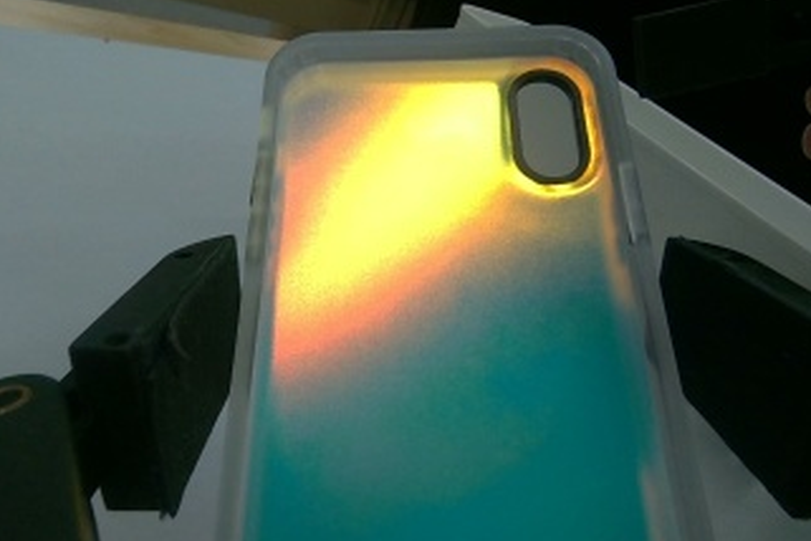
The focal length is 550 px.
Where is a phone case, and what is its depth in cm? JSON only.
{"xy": [453, 438], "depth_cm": 7.5}
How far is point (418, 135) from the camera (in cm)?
9.6
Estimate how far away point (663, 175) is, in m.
0.266
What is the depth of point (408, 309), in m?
0.083
